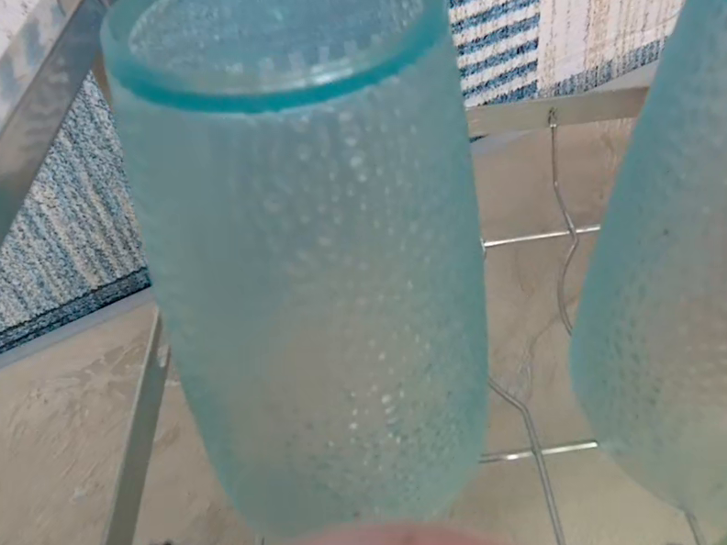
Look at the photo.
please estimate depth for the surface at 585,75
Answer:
Close to 15.1 inches.
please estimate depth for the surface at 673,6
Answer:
Close to 15.1 inches.
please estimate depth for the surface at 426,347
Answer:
Close to 4.6 inches.
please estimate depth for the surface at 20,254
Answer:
Close to 11.5 inches.
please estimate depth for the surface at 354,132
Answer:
Close to 3.5 inches.
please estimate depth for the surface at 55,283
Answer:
Close to 12.1 inches.
